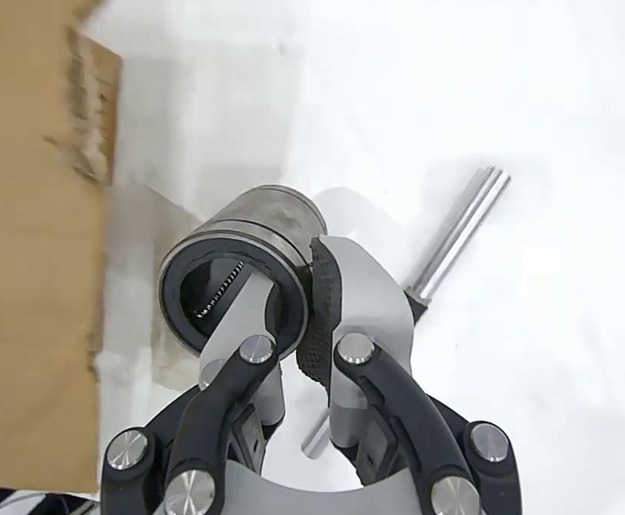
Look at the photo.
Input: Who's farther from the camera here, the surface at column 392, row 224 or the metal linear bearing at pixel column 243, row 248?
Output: The surface at column 392, row 224 is further away.
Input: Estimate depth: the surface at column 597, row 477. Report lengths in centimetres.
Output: 21.5 cm or so.
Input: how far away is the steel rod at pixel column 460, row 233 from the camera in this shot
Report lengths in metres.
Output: 0.209 m.
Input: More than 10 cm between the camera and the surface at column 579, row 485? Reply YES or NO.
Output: YES
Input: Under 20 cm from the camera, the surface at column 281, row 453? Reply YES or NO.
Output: NO
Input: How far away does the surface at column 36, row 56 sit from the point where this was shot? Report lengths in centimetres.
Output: Maybe 12.4 cm.
